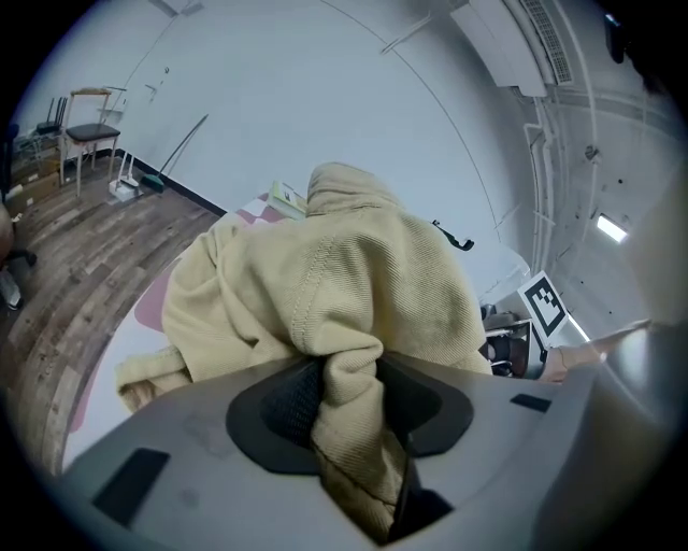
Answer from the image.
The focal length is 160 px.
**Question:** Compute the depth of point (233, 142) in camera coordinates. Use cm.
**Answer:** 92.5 cm or so.

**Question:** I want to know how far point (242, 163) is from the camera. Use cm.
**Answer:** I'd estimate 104.7 cm.

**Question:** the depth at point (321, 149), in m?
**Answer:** Roughly 1.122 m.

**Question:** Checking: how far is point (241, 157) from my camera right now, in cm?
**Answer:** 101.9 cm or so.

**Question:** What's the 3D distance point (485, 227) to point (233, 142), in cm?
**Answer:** ~311.7 cm

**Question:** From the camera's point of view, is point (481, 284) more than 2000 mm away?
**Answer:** yes

